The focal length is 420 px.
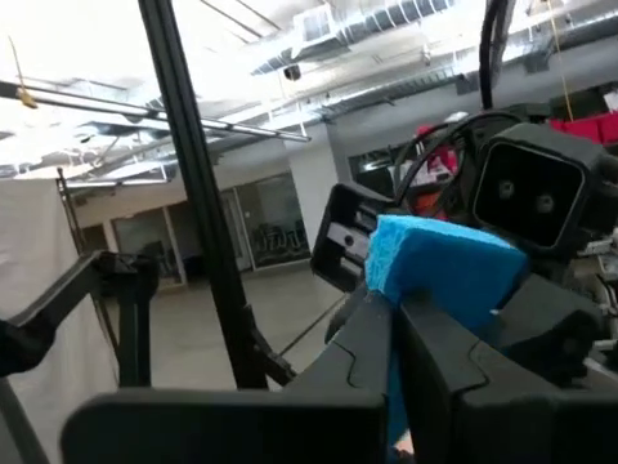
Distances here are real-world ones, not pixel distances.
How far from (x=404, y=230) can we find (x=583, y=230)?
0.130m

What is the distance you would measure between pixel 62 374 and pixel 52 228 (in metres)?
0.760

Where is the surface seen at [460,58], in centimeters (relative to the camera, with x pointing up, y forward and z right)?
(190.5, 442.1, 166.4)

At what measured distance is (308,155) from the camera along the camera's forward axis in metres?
5.289

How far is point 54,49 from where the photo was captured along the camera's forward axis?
3233 millimetres

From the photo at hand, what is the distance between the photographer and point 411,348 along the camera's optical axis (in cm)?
8.0

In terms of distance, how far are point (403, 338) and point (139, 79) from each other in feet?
14.105

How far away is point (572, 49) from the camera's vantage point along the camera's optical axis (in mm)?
4206

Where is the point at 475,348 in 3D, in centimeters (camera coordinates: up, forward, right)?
(-2.0, 6.8, 2.8)

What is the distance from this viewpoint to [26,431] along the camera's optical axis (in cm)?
110.4

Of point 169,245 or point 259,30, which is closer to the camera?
point 259,30

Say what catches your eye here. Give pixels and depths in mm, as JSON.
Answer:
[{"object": "sponge", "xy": [449, 258], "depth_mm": 97}]

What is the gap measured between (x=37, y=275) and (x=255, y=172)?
3.376 metres

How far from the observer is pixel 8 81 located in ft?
8.798

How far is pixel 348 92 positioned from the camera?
480.7cm

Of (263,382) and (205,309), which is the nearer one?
(263,382)

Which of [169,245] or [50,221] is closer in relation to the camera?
[50,221]

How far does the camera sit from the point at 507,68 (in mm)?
4440
